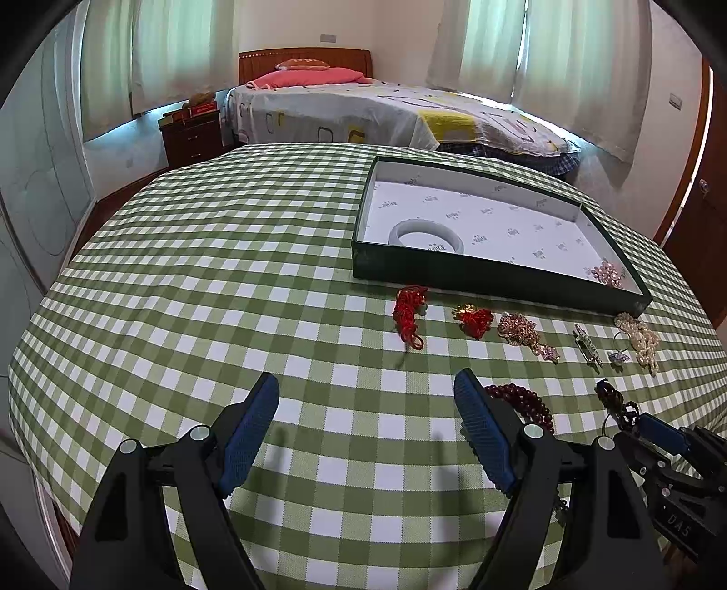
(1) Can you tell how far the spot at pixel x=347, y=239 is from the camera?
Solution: I'd estimate 25.3 cm.
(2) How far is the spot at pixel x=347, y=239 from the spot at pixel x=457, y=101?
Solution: approx 138.4 cm
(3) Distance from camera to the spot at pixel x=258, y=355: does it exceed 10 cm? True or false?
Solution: True
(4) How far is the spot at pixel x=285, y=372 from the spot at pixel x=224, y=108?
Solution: 245.0 cm
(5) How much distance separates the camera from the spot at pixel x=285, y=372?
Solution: The depth is 15.8 cm.
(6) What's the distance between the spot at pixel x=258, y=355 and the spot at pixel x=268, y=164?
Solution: Estimated: 36.3 cm.
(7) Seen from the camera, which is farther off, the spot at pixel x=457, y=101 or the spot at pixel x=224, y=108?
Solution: The farther one is the spot at pixel x=224, y=108.
